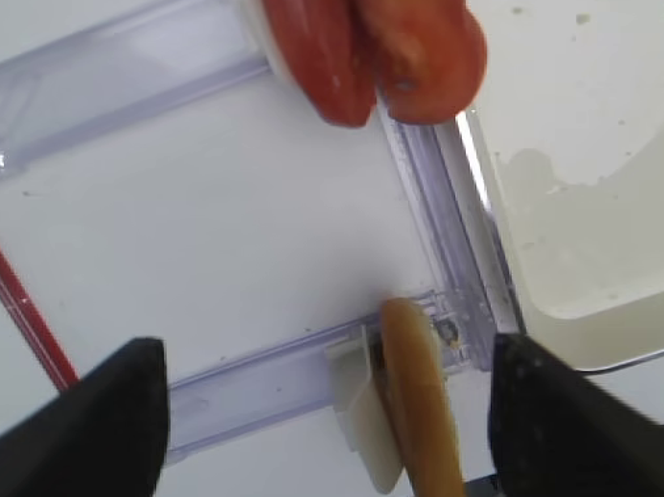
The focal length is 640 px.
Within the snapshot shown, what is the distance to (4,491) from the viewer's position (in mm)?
69

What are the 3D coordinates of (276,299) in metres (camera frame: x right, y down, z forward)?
(-0.023, 0.021, 0.260)

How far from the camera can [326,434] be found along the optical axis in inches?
11.36

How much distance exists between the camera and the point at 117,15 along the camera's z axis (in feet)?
0.705

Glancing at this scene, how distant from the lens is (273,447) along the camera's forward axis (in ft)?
0.953

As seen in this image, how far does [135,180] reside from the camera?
0.782 feet

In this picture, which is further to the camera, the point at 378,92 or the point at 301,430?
the point at 301,430

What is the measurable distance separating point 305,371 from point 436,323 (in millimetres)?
59

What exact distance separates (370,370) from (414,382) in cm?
4.1

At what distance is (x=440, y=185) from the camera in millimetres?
243

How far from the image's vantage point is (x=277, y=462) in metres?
0.294

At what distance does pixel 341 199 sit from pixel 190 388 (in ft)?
0.349

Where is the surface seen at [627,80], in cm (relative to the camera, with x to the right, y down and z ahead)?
(10.4, -5.9, 22.8)

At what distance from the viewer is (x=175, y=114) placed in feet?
0.751

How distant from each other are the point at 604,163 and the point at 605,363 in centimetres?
7.6

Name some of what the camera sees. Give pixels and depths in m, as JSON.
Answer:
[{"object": "tomato slices", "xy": [368, 26], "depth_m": 0.183}]

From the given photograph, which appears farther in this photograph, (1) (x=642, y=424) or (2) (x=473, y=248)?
(2) (x=473, y=248)

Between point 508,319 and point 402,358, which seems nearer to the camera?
point 402,358
